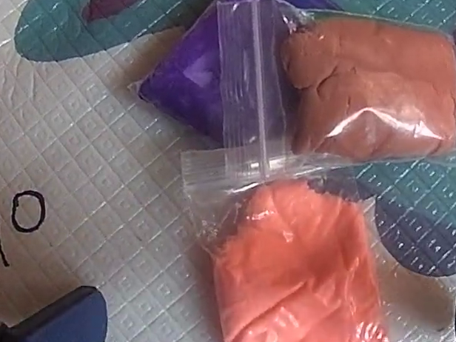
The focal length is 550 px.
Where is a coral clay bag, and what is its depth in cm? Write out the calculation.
Location: (294, 286)
Edge pixels: (213, 277), (370, 235)
Apparent size = √((370 - 213)² + (277 - 235)²) = 163 px
Physical size ≈ 4.4 cm
Depth = focal length × physical size / apparent size = 550 × 4.4 / 163 = 14.8 cm
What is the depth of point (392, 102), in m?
0.145
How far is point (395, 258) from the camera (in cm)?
15.7
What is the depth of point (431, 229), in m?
0.160
